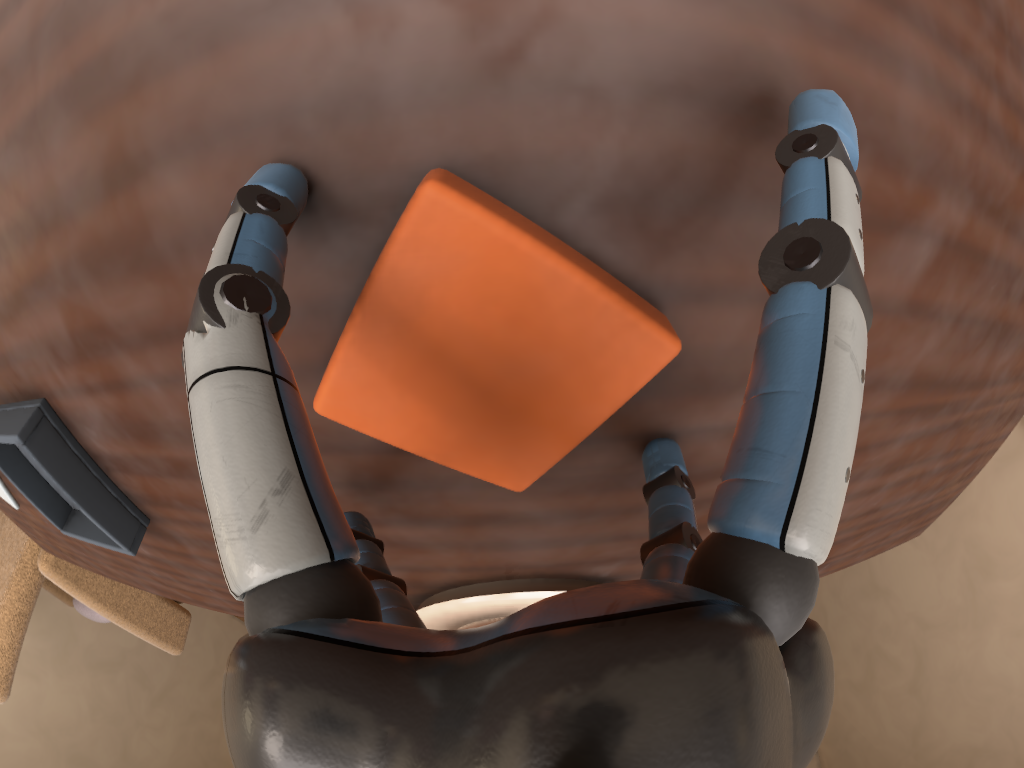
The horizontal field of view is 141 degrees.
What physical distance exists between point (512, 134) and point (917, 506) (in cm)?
54.1

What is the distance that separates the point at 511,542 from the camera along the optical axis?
9.24 inches

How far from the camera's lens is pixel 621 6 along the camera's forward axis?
0.071m

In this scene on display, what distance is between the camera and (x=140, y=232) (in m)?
0.099

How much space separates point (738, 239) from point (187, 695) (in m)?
4.464

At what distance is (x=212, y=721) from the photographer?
87.91 inches

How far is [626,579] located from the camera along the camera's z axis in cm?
28.9

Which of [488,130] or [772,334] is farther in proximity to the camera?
[488,130]

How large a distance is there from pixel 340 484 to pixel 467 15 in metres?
0.199

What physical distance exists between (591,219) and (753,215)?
54 mm

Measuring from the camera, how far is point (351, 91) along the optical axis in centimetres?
8.4

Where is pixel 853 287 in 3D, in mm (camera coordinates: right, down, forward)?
(53, -15, 48)

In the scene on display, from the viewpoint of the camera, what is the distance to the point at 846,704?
1.981 metres

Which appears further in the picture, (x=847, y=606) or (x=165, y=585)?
(x=847, y=606)

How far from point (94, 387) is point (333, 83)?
0.669ft

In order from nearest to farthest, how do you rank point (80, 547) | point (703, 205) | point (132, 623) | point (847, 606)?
point (703, 205)
point (80, 547)
point (132, 623)
point (847, 606)

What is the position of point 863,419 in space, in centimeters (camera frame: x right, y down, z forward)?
(20.4, 2.1, 18.1)

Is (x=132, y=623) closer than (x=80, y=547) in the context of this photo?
No

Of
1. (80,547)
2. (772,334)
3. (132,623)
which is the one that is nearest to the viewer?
(772,334)

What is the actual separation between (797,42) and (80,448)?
417 millimetres

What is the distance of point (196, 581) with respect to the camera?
1.056 feet

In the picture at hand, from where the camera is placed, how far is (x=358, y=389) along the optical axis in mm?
125

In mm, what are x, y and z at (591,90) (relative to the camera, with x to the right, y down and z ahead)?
(20, -75, 87)
